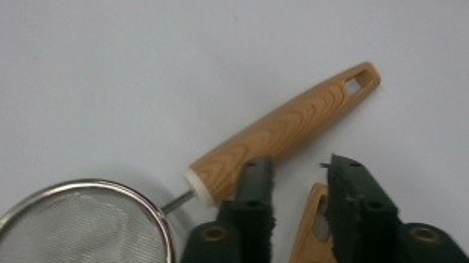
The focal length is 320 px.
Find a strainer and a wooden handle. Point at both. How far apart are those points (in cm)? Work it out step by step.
Strainer: at (86, 229), depth ≈ 14.9 cm
Wooden handle: at (291, 125), depth ≈ 15.6 cm
Gap in the image plane ≈ 10.7 cm
Depth gap = 15.6 - 14.9 = 0.7 cm
Straight-line distance = √(gap in the image plane² + depth gap²) = √(10.7² + 0.7²) = 10.7 cm
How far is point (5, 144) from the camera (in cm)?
16.9
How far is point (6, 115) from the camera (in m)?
0.175
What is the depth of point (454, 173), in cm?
17.6
